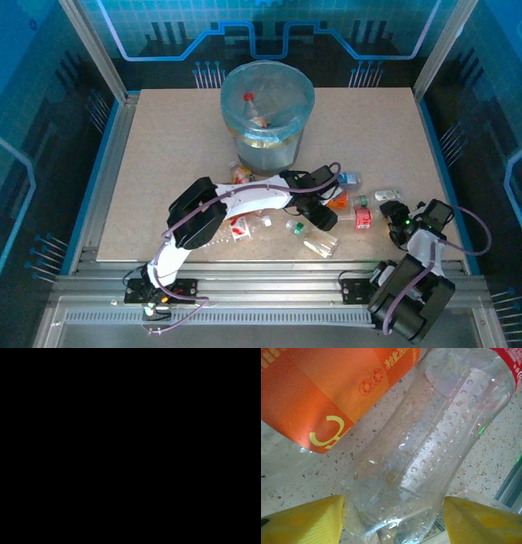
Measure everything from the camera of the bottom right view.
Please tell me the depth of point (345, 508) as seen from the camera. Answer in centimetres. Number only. 9.2
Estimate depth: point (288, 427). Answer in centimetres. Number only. 6.2
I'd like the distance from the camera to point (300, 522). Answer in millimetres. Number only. 69
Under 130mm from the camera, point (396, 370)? yes
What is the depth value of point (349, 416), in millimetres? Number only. 77
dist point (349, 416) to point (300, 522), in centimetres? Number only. 5.2
